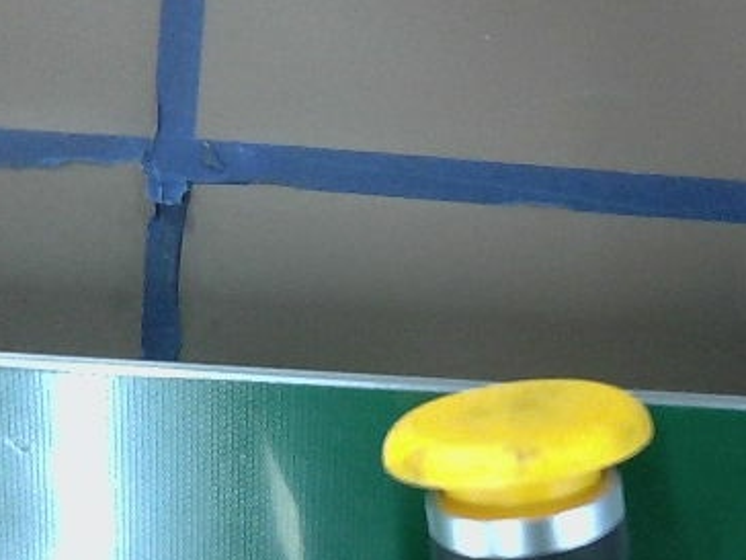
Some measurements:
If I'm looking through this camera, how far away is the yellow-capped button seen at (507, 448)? It's 0.126 m away.
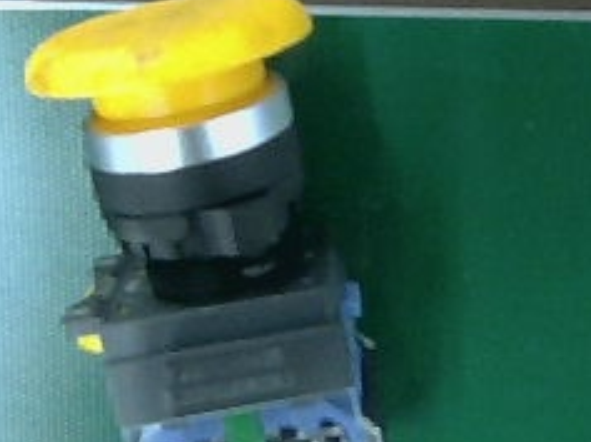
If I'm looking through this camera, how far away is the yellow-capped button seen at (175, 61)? It's 0.154 m away.
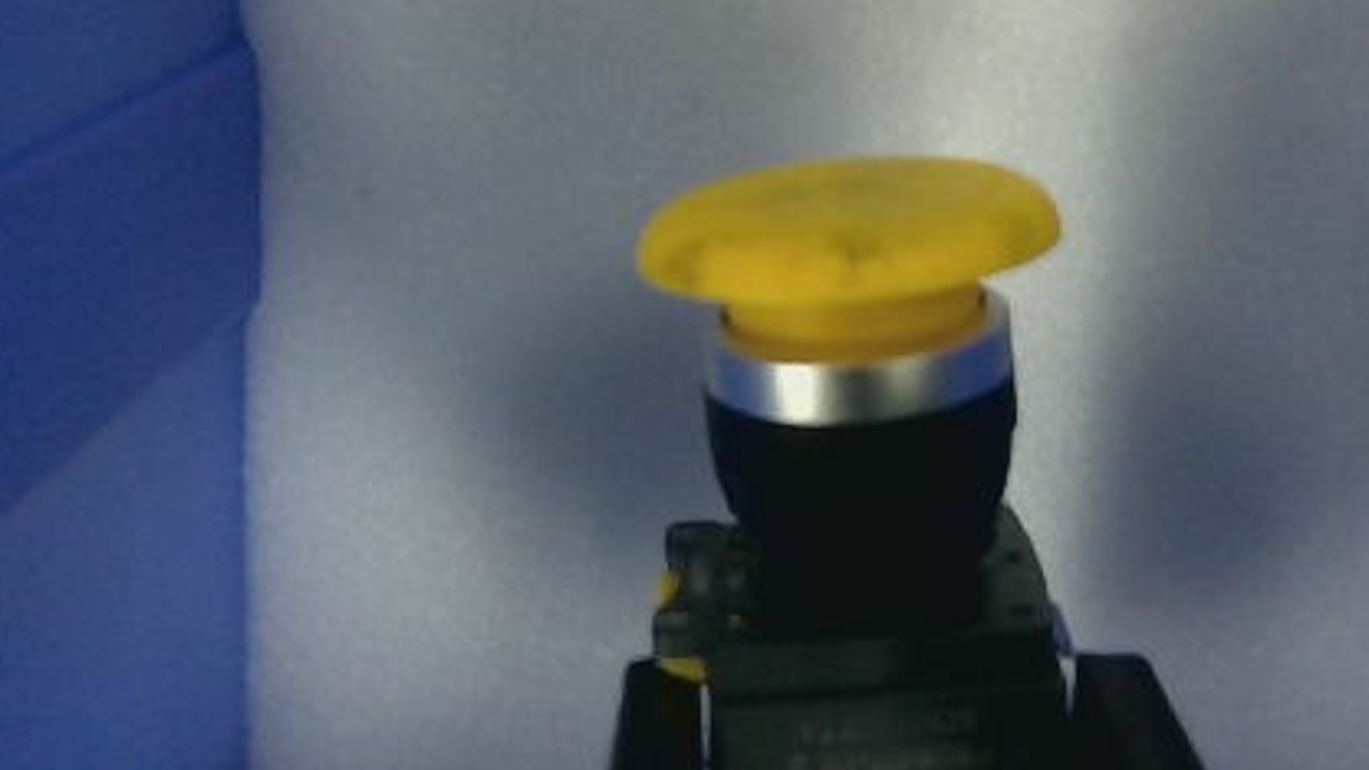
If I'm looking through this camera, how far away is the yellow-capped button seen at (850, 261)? It's 0.142 m away.
